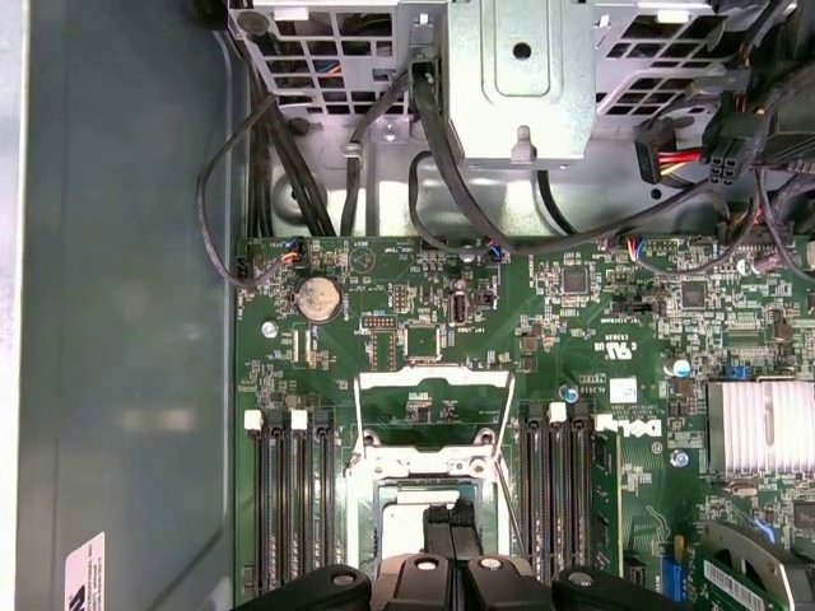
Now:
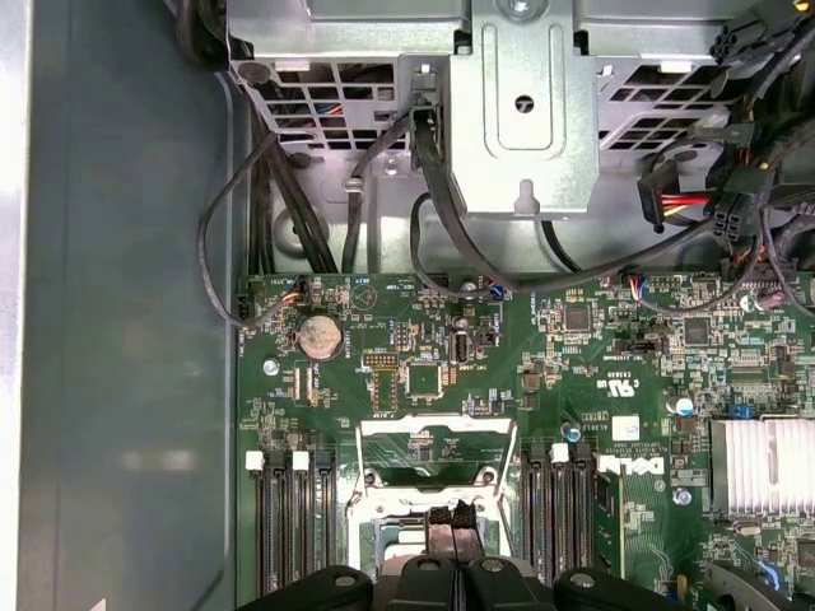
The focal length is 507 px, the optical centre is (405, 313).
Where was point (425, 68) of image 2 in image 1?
[424, 18]
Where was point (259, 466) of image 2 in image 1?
[257, 426]
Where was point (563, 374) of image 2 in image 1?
[561, 337]
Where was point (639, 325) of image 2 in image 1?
[637, 288]
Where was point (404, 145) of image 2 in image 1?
[402, 109]
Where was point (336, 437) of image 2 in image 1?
[335, 399]
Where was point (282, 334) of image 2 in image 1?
[280, 296]
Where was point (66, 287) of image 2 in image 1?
[66, 214]
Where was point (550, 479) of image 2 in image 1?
[548, 438]
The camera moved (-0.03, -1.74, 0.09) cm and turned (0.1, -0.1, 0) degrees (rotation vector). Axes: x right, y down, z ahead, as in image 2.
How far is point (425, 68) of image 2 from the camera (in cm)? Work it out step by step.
Same point in image 1: (424, 18)
Lens distortion: small
Corrected for the turn = (424, 18) rotated by (-0.1, 0.1, 0) degrees = (425, 19)
Shift in y = 19 - 68 = -49 px
Pixels from centre = 19 - 313 = -294 px
Depth = (focal length * move down - pixels from centre * move ahead) / shift = (507 * (-1.74) - (-294) * 0.09) / (-49) = (-882.18 - (-26.46)) / (-49) = -855.72 / (-49) = 17.5 cm
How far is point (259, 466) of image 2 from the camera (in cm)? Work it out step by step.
Same point in image 1: (257, 426)
Lens distortion: small
Corrected for the turn = (257, 426) rotated by (-0.1, 0.1, 0) degrees = (258, 427)
Shift in y = 427 - 466 = -39 px
Pixels from centre = 427 - 313 = 114 px
Depth = (focal length * move down - pixels from centre * move ahead) / shift = (507 * (-1.74) - 114 * 0.09) / (-39) = (-882.18 - 10.26) / (-39) = -892.44 / (-39) = 22.9 cm
